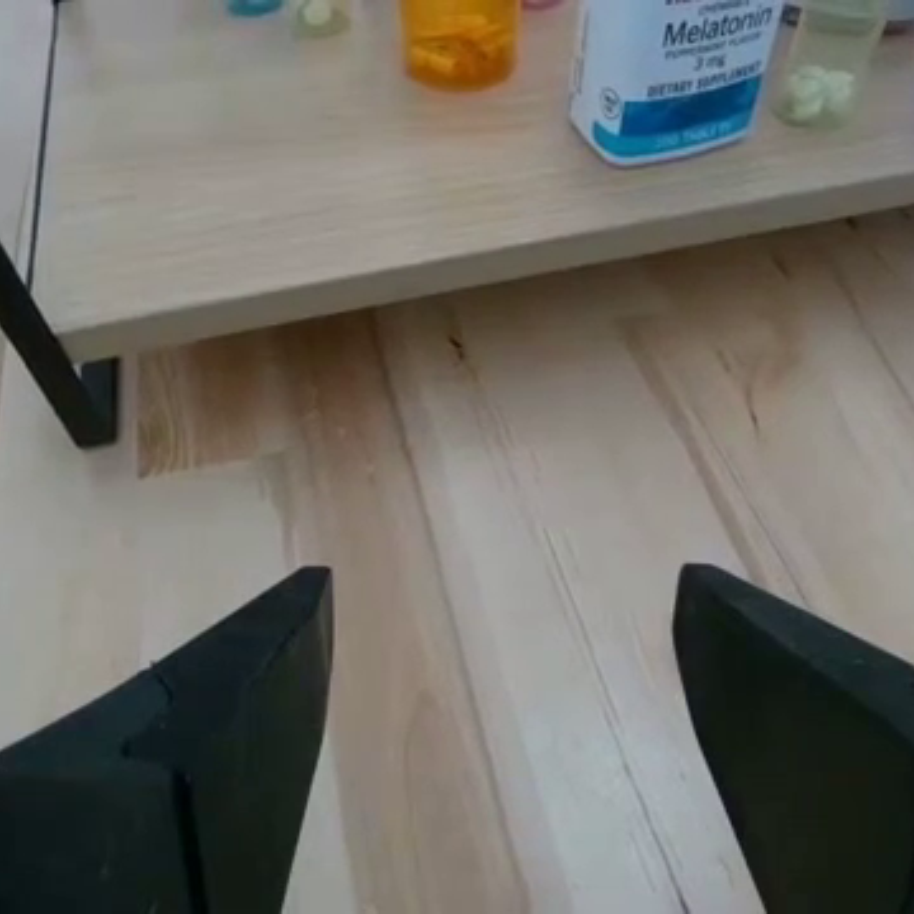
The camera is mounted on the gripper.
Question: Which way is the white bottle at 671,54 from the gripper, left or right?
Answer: right

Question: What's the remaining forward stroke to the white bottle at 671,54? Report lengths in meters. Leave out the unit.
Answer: 0.146

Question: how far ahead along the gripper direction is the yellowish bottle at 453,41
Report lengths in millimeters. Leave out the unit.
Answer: 206

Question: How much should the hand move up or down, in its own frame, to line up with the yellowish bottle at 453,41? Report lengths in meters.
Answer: 0.088 up

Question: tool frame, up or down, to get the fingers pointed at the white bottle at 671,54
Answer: up

